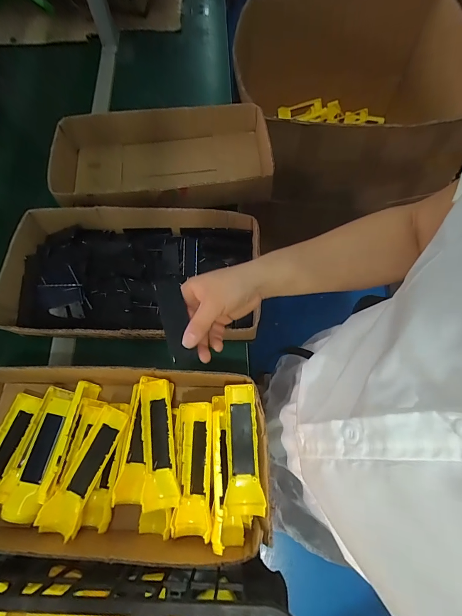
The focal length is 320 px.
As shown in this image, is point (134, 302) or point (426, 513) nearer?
point (426, 513)

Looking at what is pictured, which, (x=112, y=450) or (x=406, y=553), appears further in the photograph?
(x=112, y=450)

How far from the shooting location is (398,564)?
0.586 feet

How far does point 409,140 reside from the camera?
0.736 meters

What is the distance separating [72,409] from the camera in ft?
1.549

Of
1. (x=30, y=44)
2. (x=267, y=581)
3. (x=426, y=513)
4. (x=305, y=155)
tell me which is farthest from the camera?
(x=30, y=44)

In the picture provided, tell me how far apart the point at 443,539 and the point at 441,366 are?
0.295 feet

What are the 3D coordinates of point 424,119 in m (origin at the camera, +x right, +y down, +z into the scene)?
(0.991, -0.965, 1.629)

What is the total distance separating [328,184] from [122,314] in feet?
2.123

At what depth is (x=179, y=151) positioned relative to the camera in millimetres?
762

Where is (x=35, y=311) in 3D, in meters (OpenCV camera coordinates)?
(-0.337, 0.006, 0.551)

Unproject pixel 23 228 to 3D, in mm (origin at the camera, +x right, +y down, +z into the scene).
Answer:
(-377, -144, 581)

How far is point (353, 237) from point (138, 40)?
36.65 inches

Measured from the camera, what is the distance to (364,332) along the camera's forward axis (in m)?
0.337

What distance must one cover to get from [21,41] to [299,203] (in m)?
0.930

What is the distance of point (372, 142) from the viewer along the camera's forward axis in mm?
733

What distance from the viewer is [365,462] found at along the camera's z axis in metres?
0.208

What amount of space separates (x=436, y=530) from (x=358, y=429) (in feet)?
0.214

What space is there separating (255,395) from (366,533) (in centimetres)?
26.1

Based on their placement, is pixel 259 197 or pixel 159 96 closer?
pixel 259 197

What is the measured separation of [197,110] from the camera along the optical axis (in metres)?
0.698

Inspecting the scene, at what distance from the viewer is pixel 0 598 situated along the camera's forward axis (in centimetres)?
33.0

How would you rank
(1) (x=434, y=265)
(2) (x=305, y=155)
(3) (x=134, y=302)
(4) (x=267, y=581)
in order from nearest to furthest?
(1) (x=434, y=265), (4) (x=267, y=581), (3) (x=134, y=302), (2) (x=305, y=155)
